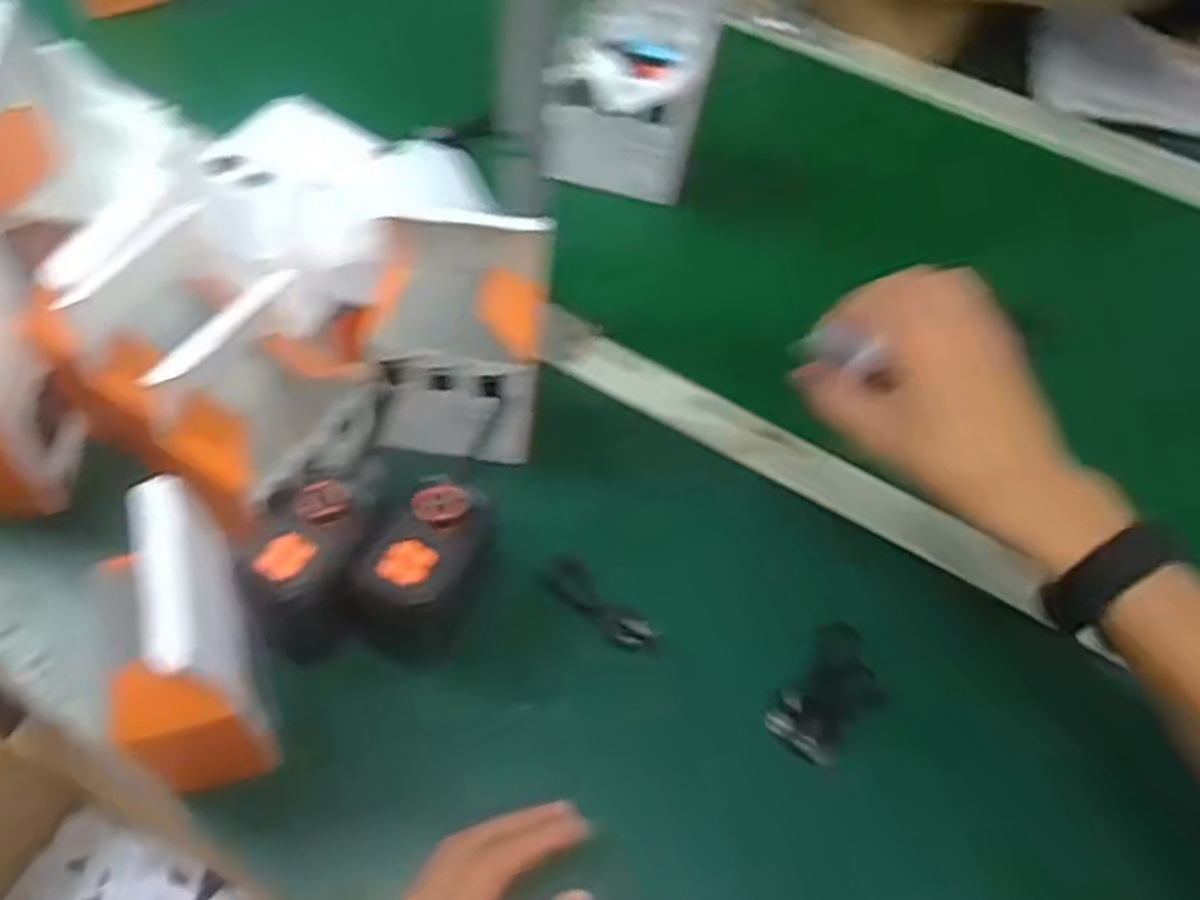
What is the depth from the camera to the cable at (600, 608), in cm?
59.3
